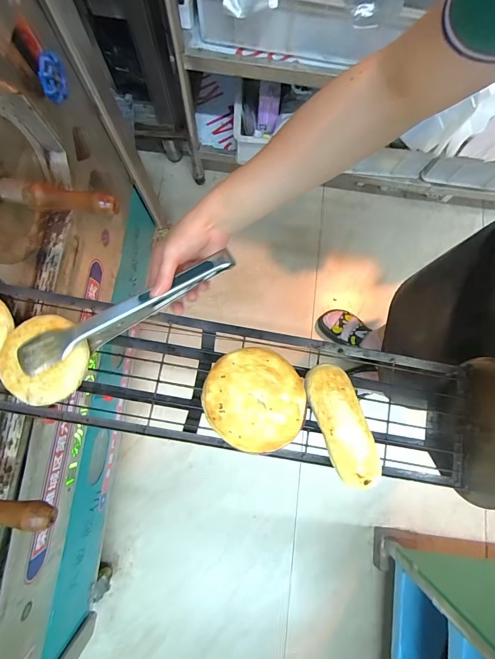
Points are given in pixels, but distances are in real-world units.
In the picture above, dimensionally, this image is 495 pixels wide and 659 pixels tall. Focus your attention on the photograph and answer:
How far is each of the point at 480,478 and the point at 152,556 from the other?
0.985 metres

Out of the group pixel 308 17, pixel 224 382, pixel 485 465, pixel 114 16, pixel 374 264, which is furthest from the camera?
pixel 374 264

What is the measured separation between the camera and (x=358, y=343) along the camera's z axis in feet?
3.387

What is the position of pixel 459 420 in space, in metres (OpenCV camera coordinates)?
(0.289, 0.125, 0.448)

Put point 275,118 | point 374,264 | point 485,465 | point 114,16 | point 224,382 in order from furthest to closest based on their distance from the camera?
point 374,264 > point 275,118 > point 114,16 > point 485,465 > point 224,382

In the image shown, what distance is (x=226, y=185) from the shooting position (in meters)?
0.360

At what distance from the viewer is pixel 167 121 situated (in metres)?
1.095

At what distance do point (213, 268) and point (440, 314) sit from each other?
0.459 meters

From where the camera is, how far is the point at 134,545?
3.317 ft

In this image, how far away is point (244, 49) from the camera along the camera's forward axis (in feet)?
2.310

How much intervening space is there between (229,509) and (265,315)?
2.103ft

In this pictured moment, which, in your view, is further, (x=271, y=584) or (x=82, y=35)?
(x=271, y=584)

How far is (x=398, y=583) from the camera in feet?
2.918

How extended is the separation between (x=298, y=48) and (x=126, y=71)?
0.536 m

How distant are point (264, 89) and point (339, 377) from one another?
0.883m

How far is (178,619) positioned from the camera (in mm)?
996

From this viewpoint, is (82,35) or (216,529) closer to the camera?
(82,35)

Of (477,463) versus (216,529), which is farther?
(216,529)

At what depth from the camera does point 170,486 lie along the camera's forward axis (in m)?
1.040

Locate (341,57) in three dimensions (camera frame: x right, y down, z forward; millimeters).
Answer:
(207, -597, 719)

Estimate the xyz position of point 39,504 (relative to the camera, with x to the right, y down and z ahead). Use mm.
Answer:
(-239, 201, 376)

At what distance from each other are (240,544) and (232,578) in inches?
3.85

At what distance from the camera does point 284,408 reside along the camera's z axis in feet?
1.214
